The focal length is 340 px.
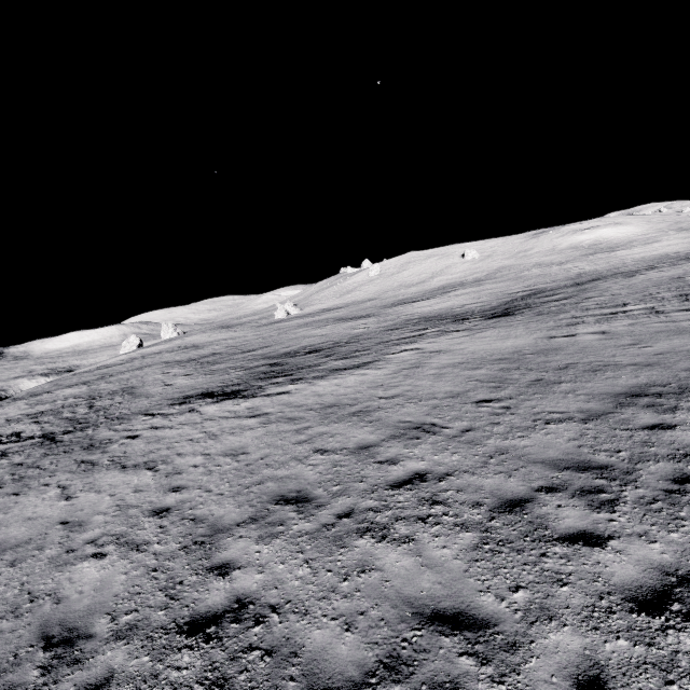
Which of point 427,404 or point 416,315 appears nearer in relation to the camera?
point 427,404

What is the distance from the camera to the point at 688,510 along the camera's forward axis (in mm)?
5148

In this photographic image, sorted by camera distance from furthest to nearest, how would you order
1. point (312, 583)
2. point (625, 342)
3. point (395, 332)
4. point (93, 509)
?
point (395, 332) → point (625, 342) → point (93, 509) → point (312, 583)

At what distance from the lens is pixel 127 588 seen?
238 inches

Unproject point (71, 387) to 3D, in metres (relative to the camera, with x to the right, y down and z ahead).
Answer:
(-28.74, 4.48, 36.28)

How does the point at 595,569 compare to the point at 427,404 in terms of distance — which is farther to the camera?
the point at 427,404

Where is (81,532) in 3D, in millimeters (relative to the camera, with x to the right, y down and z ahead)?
(-6250, 4435, 8180)

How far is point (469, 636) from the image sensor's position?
13.3 feet

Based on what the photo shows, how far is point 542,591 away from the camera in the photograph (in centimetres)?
441

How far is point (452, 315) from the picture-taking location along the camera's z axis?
101 ft

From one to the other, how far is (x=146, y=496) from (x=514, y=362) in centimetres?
1337

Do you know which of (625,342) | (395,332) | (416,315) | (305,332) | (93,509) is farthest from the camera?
(305,332)

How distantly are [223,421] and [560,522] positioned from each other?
487 inches

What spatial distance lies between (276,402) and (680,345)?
49.9 ft

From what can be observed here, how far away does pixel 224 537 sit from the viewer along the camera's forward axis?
685cm

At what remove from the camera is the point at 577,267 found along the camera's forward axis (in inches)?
1809

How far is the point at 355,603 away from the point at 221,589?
2.29 meters

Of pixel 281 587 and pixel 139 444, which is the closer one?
pixel 281 587

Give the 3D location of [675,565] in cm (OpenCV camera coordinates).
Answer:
(419, 280, 438)

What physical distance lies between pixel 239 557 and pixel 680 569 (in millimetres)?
6443

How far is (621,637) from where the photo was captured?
12.2 ft

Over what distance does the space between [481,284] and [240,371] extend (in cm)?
3951

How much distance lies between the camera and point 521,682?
11.6ft
